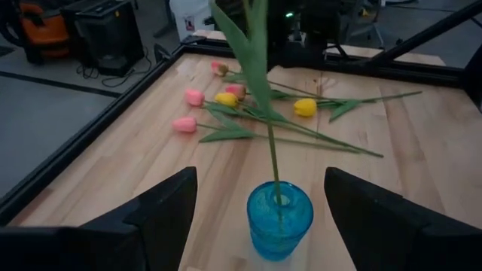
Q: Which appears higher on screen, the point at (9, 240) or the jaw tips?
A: the jaw tips
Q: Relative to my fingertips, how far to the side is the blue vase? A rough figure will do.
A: right: 3 centimeters
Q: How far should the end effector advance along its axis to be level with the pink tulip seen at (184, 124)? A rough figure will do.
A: about 33 centimeters
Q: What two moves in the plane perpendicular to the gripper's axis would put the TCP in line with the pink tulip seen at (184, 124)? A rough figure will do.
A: left: 12 centimeters and down: 7 centimeters
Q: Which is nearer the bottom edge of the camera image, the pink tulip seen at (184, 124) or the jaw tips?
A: the jaw tips
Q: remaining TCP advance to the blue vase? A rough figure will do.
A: about 11 centimeters
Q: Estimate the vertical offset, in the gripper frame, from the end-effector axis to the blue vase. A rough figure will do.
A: down: 11 centimeters
